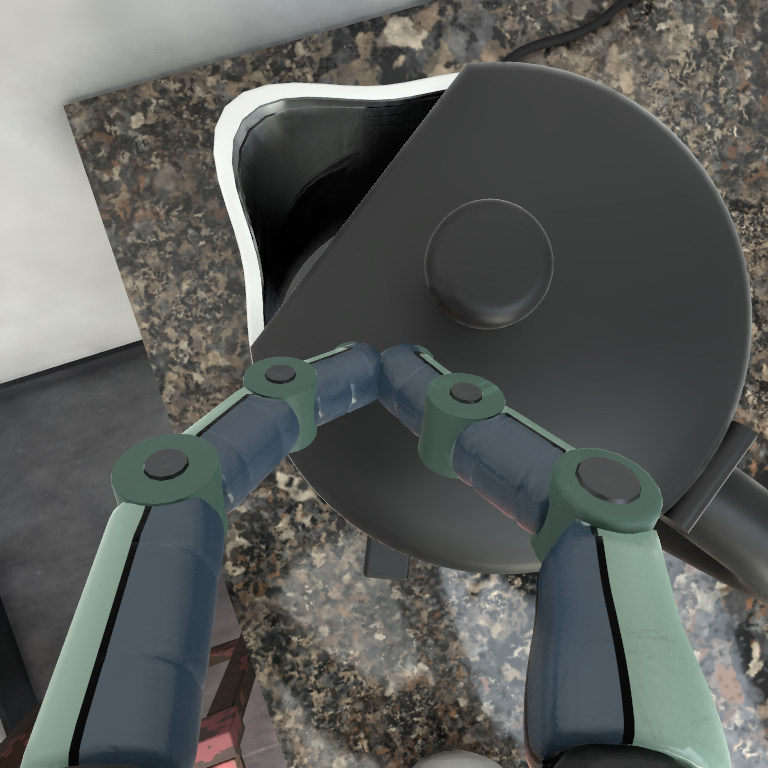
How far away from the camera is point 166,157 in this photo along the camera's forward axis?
32.8 centimetres

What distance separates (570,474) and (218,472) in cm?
4.1

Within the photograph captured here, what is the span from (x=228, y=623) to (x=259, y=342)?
1.286 meters

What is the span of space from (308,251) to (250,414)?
199mm

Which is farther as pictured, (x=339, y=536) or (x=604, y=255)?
(x=339, y=536)

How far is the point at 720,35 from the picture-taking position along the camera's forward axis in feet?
1.155

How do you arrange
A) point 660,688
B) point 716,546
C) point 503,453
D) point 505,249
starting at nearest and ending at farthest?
1. point 660,688
2. point 503,453
3. point 505,249
4. point 716,546

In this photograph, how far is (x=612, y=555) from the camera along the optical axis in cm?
5.4

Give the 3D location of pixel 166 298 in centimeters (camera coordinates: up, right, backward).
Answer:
(5.2, -13.3, -32.9)

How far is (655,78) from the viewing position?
1.146 feet

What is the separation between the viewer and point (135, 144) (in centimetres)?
32.7

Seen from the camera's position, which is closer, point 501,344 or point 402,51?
point 501,344

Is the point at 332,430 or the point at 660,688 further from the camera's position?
the point at 332,430

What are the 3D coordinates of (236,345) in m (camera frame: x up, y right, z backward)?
(0.024, -0.091, -0.332)

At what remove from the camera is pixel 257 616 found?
33.4 cm

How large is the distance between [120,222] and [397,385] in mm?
309

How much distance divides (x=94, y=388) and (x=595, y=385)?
129.1 centimetres

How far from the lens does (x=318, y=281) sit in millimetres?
118

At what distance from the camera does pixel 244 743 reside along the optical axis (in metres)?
1.235

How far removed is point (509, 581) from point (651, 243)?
0.276 m

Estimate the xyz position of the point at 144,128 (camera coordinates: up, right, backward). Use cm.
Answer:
(15.5, -14.6, -32.7)

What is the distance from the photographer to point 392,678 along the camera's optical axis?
340mm

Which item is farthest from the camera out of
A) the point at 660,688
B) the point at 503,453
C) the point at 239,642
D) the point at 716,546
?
the point at 239,642
